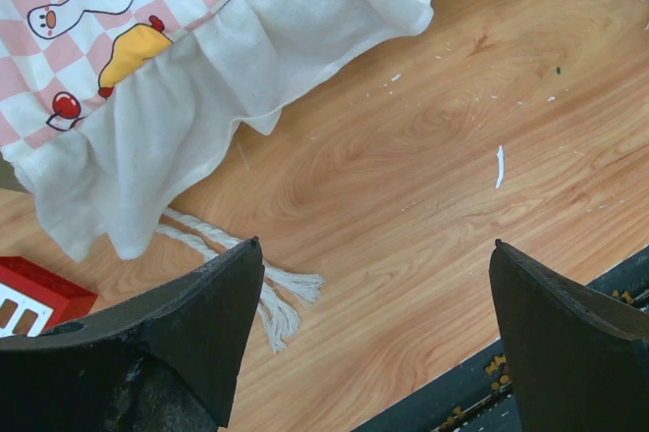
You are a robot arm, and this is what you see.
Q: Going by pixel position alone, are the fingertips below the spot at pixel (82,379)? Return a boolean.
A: False
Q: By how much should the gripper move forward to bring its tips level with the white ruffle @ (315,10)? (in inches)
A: 5.5 in
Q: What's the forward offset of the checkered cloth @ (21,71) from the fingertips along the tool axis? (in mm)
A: 84 mm
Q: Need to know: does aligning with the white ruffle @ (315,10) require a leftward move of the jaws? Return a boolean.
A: True
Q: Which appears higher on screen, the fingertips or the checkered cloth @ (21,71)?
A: The checkered cloth @ (21,71)
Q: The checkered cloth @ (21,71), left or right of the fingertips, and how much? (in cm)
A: 16.2 cm to the left
